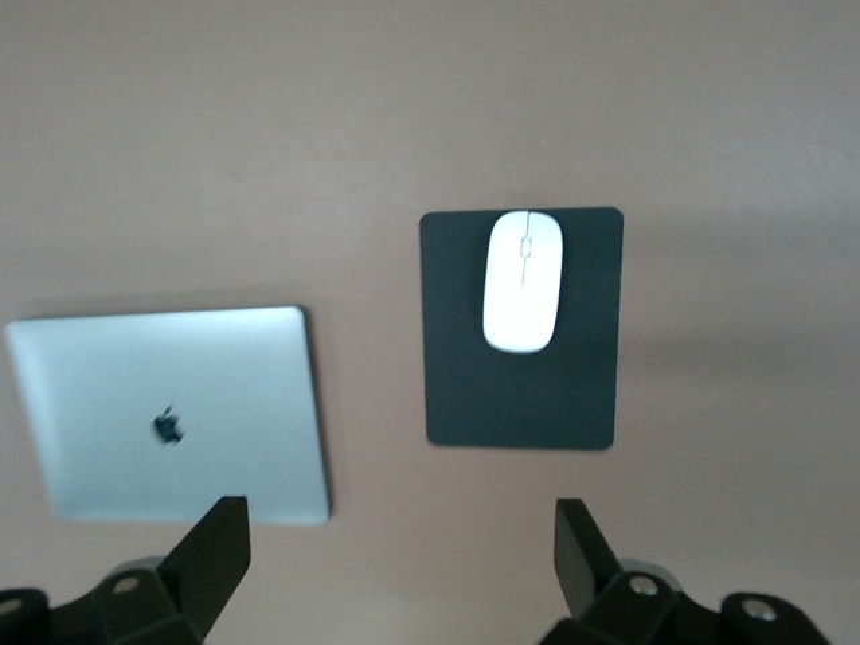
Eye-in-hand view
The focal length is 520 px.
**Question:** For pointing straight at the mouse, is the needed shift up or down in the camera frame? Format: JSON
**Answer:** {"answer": "up"}

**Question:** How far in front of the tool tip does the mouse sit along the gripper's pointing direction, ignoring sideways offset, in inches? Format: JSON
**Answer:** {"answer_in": 9.8}

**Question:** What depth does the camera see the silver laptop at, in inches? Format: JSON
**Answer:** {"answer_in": 19.6}

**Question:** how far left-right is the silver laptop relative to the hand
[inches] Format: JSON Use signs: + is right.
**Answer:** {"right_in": -9.9}

